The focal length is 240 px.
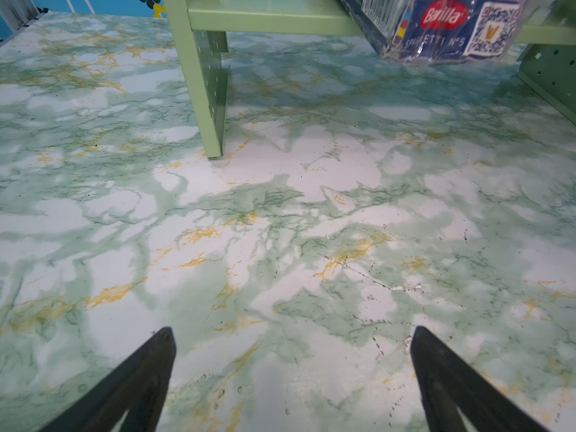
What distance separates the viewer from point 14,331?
0.162m

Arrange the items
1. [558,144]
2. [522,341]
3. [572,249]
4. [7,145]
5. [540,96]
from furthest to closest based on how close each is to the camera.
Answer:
[540,96] → [558,144] → [7,145] → [572,249] → [522,341]

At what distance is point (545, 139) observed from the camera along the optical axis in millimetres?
303

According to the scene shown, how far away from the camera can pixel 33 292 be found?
17.4 centimetres

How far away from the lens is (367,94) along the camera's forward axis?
0.331 metres

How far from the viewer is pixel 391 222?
0.727 ft

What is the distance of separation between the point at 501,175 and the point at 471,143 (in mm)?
51

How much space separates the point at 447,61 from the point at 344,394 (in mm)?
185

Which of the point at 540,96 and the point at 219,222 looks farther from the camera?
the point at 540,96

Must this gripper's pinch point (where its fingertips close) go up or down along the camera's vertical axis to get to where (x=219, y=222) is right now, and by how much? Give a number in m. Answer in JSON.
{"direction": "up", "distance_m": 0.041}

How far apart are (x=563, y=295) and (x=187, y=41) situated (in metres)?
0.334

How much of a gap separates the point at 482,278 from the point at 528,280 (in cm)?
3.9

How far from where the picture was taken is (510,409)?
6.2 centimetres

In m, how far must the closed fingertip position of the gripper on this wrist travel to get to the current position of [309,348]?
0.079

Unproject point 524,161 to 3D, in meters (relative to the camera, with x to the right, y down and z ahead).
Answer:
(0.280, -0.061, 0.278)

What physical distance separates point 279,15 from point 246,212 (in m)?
0.139

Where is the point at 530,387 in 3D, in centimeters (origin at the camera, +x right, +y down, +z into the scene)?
(15.8, 10.4, 16.2)

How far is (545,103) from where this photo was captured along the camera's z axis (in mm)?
352

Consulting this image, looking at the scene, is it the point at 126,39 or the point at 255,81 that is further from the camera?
the point at 126,39

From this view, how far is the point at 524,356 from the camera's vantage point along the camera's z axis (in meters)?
0.171

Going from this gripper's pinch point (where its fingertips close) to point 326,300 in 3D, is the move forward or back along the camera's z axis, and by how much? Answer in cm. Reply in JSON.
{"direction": "forward", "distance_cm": 8.6}

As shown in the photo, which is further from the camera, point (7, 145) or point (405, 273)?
point (7, 145)

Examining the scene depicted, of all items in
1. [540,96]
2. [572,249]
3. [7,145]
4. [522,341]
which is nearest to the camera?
[522,341]

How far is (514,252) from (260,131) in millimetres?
270

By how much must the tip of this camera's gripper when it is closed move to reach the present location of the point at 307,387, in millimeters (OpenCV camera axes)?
(11, 53, 58)

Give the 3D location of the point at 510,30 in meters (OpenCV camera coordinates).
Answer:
(0.103, -0.080, 0.105)

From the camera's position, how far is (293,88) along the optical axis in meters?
0.327
